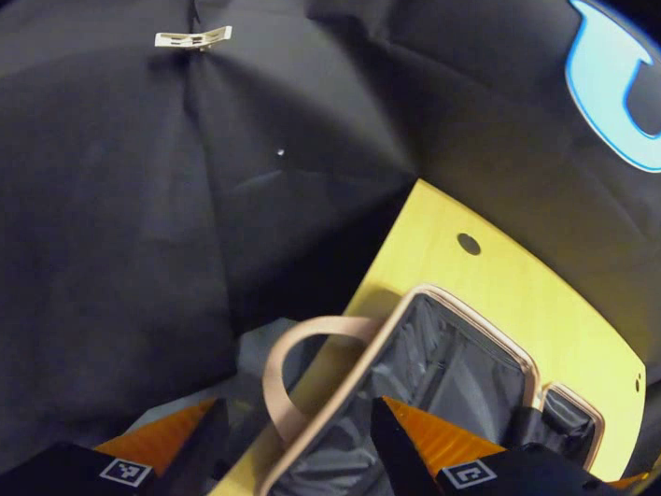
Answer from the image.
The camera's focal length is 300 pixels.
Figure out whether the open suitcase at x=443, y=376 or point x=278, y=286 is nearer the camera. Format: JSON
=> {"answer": "open suitcase at x=443, y=376"}
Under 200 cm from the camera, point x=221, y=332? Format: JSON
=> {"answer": true}
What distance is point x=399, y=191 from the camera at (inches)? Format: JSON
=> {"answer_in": 28.0}
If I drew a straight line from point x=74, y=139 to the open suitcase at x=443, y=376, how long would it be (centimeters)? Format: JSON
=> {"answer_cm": 52.4}
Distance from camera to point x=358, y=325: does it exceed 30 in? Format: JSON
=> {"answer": false}
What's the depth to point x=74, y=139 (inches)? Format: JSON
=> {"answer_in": 9.5}
